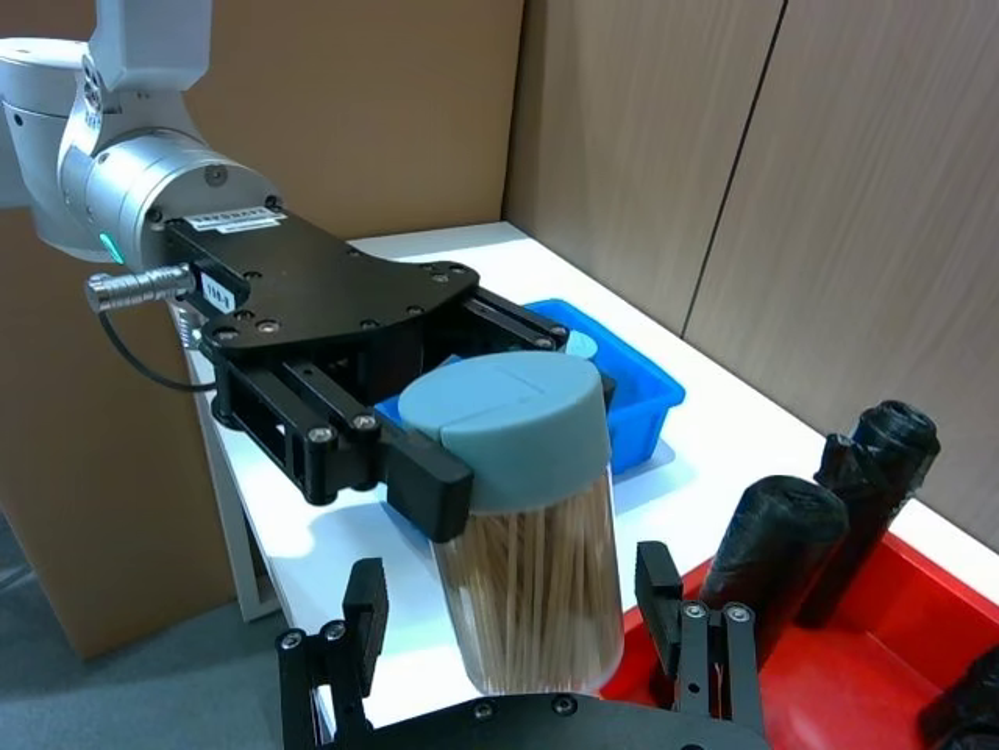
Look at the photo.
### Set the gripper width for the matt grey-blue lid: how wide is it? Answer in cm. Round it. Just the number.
4

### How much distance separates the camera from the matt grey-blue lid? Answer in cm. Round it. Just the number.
13

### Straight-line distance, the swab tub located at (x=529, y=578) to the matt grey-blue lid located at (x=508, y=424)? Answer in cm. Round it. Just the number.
4

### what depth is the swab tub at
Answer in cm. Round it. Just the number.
14

